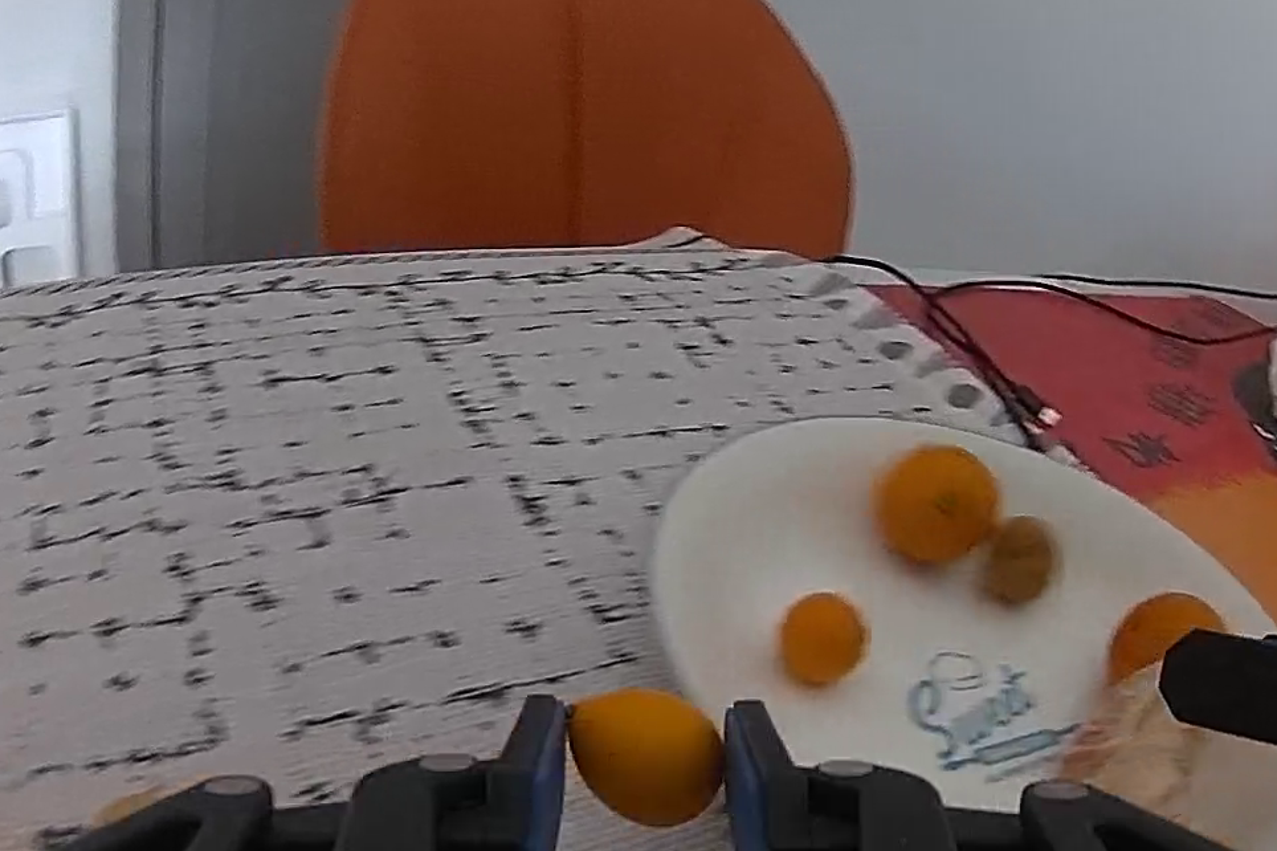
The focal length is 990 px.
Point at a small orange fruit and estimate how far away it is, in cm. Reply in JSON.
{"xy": [935, 505], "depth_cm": 30.0}
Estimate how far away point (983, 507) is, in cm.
30.2
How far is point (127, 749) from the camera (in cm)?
20.2
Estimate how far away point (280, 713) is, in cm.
22.5
